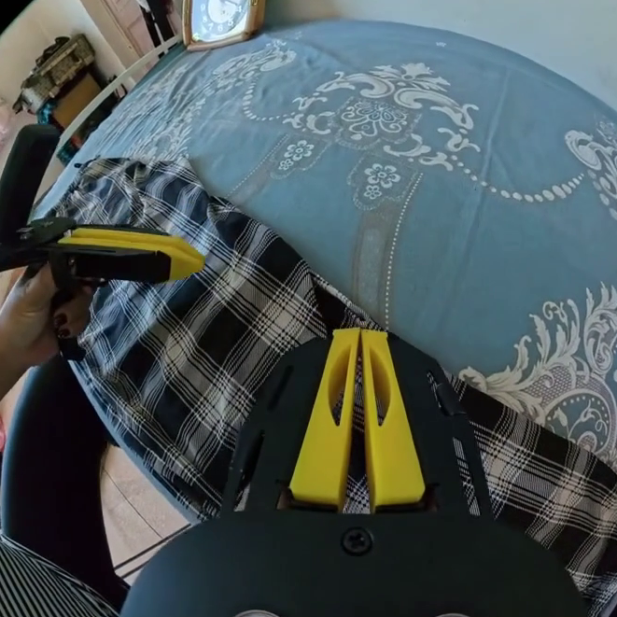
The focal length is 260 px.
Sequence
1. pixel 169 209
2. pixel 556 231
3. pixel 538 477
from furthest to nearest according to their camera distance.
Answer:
pixel 169 209
pixel 556 231
pixel 538 477

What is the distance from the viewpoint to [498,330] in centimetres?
23.1

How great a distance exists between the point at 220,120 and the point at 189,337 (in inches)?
19.11

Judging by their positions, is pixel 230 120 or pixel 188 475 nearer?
pixel 188 475

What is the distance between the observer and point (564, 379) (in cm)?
19.1

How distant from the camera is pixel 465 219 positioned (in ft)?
0.925

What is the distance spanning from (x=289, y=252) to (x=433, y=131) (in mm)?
317

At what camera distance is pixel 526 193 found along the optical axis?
0.273m

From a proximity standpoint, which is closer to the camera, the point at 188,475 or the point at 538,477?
the point at 538,477

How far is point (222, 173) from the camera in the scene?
1.373 ft

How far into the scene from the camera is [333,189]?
0.342m

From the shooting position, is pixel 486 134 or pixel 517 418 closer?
pixel 517 418

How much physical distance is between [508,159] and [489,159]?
3.6 cm

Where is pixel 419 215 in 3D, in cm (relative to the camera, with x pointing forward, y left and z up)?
(29.8, -13.4, 12.0)

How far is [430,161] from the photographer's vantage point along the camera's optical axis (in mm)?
325

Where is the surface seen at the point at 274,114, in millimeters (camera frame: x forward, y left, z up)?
(447, 80, 383)

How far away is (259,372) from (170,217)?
0.317 m

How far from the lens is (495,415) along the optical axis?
0.197 metres

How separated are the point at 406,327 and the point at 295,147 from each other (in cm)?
34.0

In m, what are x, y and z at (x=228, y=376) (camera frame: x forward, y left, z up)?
(0.279, 0.090, -0.073)

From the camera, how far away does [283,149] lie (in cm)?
39.9

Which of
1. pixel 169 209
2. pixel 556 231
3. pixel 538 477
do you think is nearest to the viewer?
pixel 538 477

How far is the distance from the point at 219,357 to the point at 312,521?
26.4 centimetres
